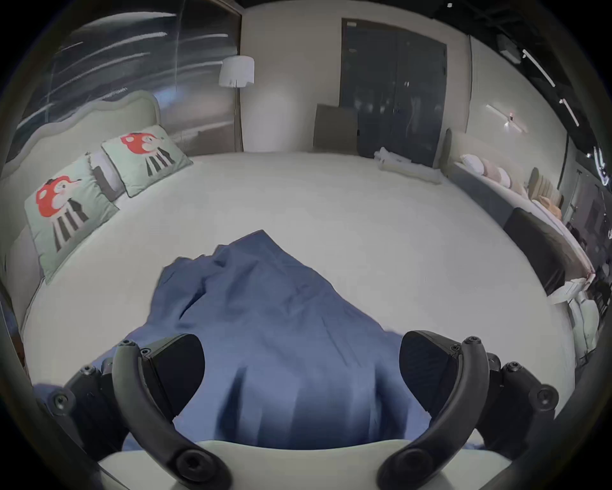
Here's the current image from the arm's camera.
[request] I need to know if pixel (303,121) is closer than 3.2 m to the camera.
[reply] Yes
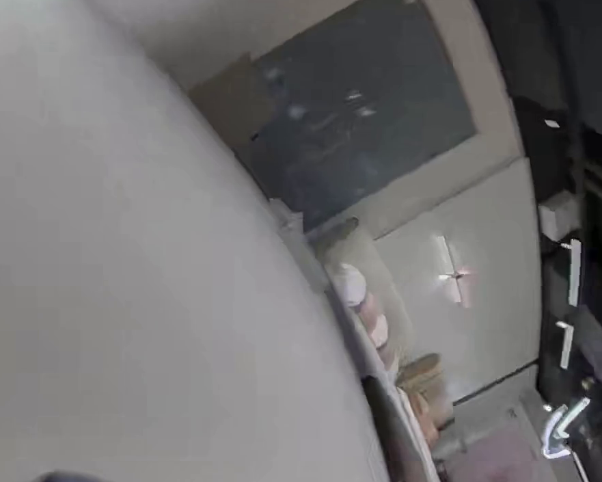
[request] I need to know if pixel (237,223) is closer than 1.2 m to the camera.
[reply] Yes
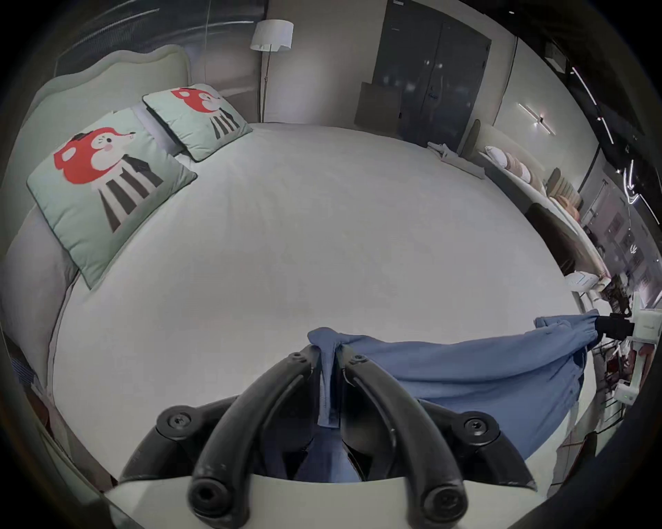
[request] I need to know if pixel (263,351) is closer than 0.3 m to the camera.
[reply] Yes
